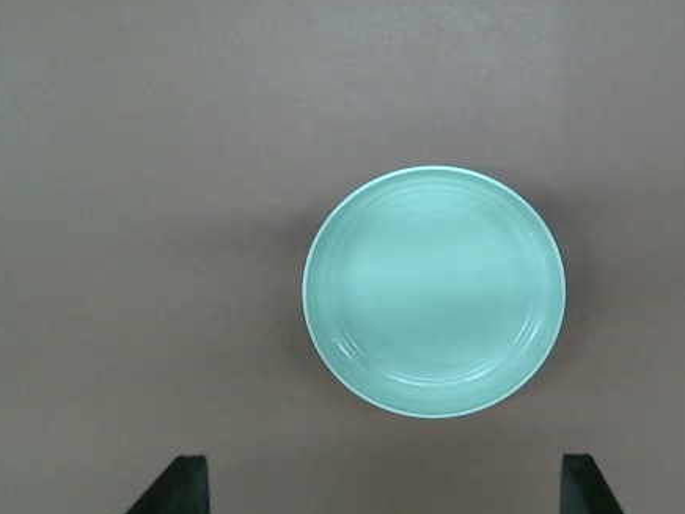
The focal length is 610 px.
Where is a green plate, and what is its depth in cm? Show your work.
Position in the image: (435, 288)
Endpoints: (302, 292), (564, 292)
Size in the image = 564 - 302 = 262 px
Real size ~ 19.8 cm
Distance = focal length * real size / size in the image = 610 * 19.8 / 262 = 46.1 cm
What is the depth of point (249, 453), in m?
0.51
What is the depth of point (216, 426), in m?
0.51
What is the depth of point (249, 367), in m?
0.49
